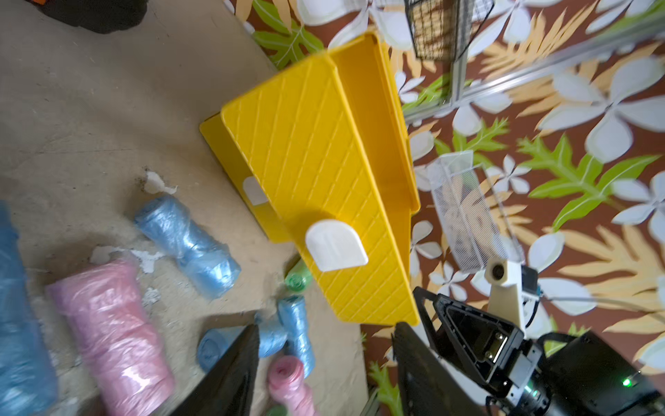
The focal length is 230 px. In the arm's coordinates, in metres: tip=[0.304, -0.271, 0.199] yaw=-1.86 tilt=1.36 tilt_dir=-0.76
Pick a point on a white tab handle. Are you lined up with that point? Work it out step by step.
White tab handle: pixel (337, 244)
Spot straight below the gripper: (107, 349)
Error right in the picture ≈ 0.023 m
Error up in the picture ≈ 0.049 m
Picture right, in the arm's axes = (cos(yaw), sin(yaw)) = (cos(-1.86), sin(-1.86)) = (-0.285, -0.958)
Picture up, in the arm's axes = (-sin(yaw), cos(yaw)) = (0.958, -0.285)
Move = error right × picture right + error up × picture up = 0.023 × (-0.285, -0.958) + 0.049 × (0.958, -0.285) = (0.040, -0.036) m
New position = tip + move = (0.304, -0.271) + (0.040, -0.036) = (0.344, -0.307) m
Length of the move = √(0.040² + (-0.036)²) = 0.054 m
Lined up (within 0.02 m)? 0.054 ≥ 0.02, so no
